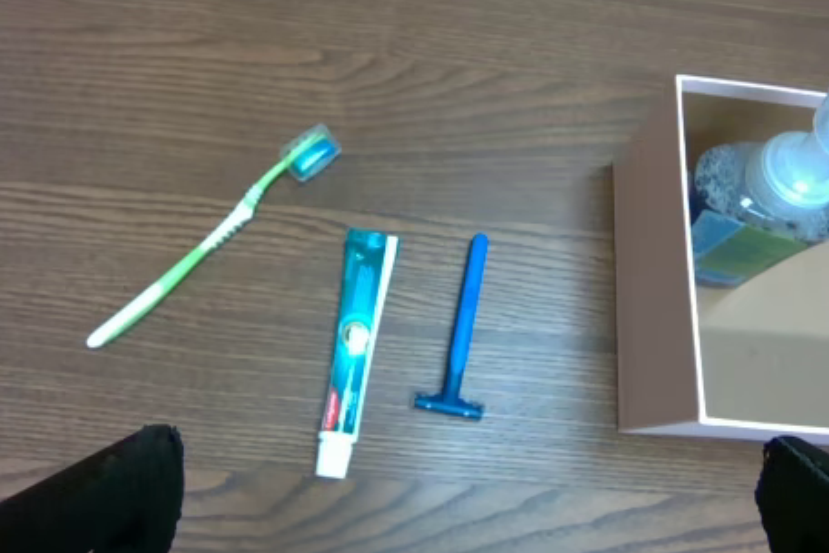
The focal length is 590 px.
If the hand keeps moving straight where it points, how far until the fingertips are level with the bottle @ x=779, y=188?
About 20.0 cm, forward only.
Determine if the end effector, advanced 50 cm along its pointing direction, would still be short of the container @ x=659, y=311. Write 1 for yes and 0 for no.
0
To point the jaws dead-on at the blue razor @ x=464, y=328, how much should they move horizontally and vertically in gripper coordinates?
It's 0.6 cm left and 12.4 cm down.
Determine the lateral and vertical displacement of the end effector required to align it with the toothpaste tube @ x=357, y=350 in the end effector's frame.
It's 6.7 cm left and 12.8 cm down.
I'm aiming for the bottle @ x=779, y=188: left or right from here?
Right.
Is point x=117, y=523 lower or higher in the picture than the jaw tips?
In the picture, point x=117, y=523 appears lower than the jaw tips.
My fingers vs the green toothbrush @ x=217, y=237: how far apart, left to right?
15.6 cm left.
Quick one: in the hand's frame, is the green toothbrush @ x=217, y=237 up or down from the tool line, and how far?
You'd move 8.0 cm down.
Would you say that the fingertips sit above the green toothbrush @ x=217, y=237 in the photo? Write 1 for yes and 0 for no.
0.
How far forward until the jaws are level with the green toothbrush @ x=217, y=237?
It's 25.3 cm.
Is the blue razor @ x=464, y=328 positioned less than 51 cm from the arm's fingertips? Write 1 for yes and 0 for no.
1
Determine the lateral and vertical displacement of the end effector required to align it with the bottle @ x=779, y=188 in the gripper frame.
To line the gripper up with the bottle @ x=779, y=188 in its own frame, it should move 14.9 cm right and 2.8 cm down.
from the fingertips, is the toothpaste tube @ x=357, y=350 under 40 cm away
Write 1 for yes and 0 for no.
1
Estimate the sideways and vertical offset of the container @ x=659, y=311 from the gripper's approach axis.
The gripper should go 9.8 cm right and 9.6 cm down.
